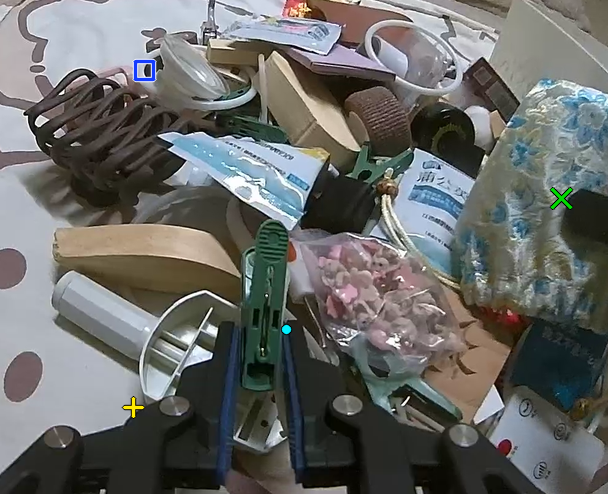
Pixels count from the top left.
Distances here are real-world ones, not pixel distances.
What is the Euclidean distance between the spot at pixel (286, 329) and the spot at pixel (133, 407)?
6.7 centimetres

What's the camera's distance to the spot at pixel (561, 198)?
12.5 centimetres

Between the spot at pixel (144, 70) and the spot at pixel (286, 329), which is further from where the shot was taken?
the spot at pixel (144, 70)

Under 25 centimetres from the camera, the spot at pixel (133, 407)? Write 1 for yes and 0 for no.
1

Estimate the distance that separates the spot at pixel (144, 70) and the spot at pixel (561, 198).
23.6 centimetres

